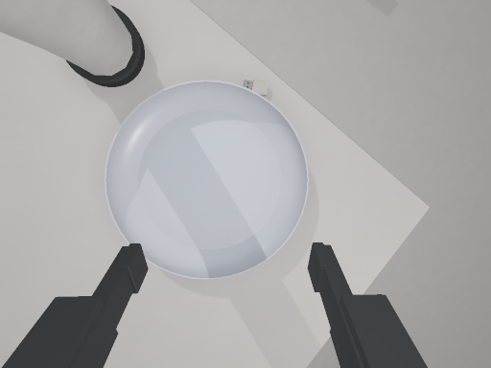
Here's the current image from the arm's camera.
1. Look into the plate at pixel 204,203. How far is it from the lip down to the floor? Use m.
0.03 m
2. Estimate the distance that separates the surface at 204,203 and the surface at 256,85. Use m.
0.18 m
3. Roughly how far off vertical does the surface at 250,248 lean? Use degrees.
58°
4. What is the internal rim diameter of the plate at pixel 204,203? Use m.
0.26 m
